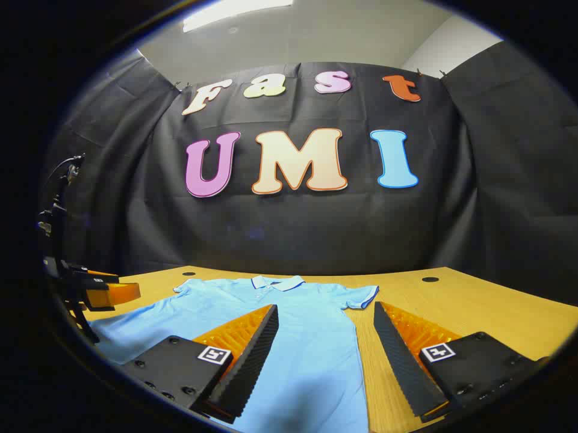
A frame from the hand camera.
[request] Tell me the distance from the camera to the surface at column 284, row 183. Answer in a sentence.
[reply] The range from the camera to the surface at column 284, row 183 is 702 mm.
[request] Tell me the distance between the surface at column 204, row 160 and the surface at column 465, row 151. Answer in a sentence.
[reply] The straight-line distance between the surface at column 204, row 160 and the surface at column 465, row 151 is 1123 mm.
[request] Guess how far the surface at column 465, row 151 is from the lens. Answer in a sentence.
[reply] The distance between the lens and the surface at column 465, row 151 is 507 mm.
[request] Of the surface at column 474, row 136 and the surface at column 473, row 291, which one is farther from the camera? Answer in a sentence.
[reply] For the surface at column 473, row 291 versus the surface at column 474, row 136, the deeper object is the surface at column 474, row 136.
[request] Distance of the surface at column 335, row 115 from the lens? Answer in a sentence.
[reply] From where the picture was taken, the surface at column 335, row 115 is about 696 mm away.
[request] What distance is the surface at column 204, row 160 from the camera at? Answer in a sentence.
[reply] The camera is separated from the surface at column 204, row 160 by 760 mm.
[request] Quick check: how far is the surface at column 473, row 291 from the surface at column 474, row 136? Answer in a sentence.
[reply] Measured point to point, the surface at column 473, row 291 and the surface at column 474, row 136 are 707 mm apart.
